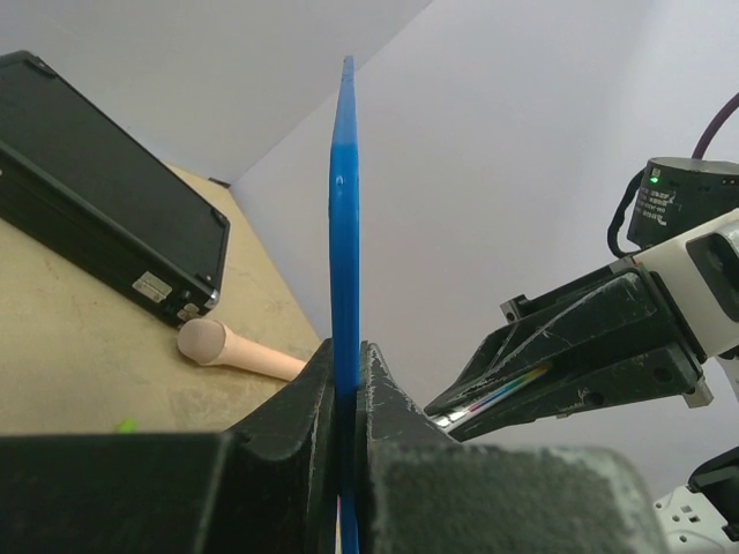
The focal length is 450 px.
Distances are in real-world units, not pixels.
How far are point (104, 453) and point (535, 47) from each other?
35.58 inches

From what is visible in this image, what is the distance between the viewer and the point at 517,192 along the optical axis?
76.3 cm

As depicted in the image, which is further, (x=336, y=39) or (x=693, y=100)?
(x=336, y=39)

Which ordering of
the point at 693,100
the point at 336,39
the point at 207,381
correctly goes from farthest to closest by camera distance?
the point at 336,39 → the point at 693,100 → the point at 207,381

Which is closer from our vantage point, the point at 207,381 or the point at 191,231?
the point at 207,381

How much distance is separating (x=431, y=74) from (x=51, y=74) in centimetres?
59.7

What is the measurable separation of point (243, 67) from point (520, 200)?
505mm

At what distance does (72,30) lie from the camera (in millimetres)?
535

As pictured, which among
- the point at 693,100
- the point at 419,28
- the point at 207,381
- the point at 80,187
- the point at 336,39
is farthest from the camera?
the point at 419,28

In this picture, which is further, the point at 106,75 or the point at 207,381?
the point at 106,75

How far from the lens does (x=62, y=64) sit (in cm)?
55.8

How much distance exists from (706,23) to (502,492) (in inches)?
36.66

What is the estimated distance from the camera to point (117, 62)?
0.60m

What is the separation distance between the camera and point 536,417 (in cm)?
22.9

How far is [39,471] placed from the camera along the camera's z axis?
39 millimetres

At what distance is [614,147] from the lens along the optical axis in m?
0.72

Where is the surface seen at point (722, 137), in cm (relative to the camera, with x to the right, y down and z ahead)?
(51.9, -21.4, 66.8)

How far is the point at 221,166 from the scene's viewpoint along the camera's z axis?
2.896ft

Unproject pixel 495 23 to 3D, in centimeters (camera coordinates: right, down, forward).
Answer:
(21.5, -46.5, 80.8)

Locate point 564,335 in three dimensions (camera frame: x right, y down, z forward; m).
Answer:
(0.095, 0.028, 0.227)

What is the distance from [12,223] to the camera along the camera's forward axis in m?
0.40

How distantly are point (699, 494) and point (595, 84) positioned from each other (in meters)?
0.62

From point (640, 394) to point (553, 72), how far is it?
711mm
